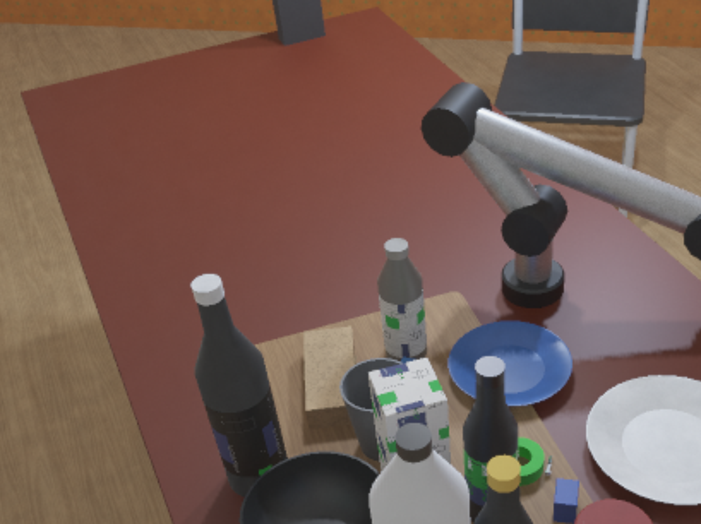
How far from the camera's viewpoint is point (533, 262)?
1.29 meters

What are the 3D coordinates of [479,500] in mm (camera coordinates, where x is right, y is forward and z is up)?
(143, 994, -267)

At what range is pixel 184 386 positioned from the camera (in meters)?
1.27

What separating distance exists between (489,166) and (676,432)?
42.9 centimetres

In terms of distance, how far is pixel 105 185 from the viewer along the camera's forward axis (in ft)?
5.64

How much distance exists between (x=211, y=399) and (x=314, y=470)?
0.520 ft

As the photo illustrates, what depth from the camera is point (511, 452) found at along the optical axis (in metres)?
0.95

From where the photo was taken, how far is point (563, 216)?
1.28 meters

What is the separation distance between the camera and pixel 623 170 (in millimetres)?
1211

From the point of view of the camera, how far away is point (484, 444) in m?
0.94

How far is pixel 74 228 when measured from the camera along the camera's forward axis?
1616 mm

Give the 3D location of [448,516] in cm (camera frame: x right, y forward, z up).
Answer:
(8.2, 74.9, -21.4)
